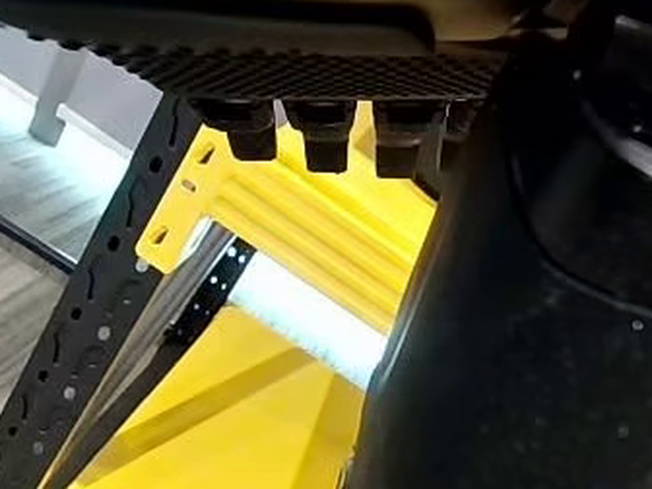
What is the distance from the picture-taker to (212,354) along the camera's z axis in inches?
29.49

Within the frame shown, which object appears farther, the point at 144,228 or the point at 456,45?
the point at 144,228

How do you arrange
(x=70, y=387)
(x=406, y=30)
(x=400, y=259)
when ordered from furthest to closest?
(x=70, y=387)
(x=400, y=259)
(x=406, y=30)

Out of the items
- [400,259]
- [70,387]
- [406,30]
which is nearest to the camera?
[406,30]

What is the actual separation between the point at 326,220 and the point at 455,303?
257 mm

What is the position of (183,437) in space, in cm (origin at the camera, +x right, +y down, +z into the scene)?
(-14.6, 19.9, 63.7)

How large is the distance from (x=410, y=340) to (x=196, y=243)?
1.008 feet

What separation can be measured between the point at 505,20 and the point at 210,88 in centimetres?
4.6

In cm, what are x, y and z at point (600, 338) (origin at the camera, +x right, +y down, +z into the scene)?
(3.0, 1.0, 6.3)

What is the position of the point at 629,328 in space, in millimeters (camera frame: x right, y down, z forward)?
(32, 9, 61)

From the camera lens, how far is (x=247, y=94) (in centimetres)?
9.1

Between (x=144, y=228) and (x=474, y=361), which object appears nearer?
(x=474, y=361)

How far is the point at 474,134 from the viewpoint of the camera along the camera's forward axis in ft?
0.228

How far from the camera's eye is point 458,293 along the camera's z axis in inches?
2.75

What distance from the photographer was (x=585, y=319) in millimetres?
62

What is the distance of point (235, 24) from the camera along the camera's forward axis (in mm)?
63

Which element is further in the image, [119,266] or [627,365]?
[119,266]

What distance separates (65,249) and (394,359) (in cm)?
107.6

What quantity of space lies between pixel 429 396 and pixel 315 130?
0.259ft

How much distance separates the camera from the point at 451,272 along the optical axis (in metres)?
0.071

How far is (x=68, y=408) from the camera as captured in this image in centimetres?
43.5

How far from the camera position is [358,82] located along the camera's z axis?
0.274ft

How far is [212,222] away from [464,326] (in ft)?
1.015
